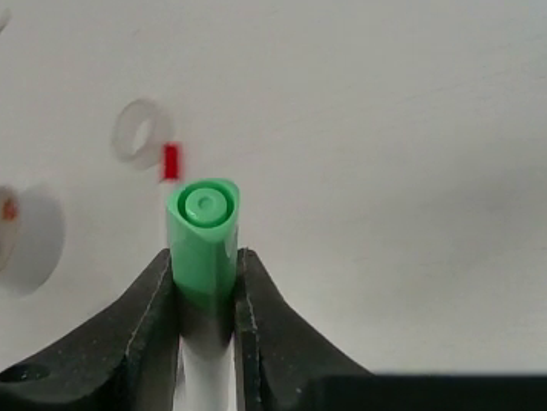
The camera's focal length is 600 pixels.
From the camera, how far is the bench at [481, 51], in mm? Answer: About 326 millimetres
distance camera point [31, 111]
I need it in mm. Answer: About 594 millimetres
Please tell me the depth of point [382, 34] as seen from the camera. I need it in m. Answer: About 0.366 metres
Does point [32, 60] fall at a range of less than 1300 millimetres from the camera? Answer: Yes
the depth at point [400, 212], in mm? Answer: About 332 millimetres
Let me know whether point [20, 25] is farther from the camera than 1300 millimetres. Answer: No
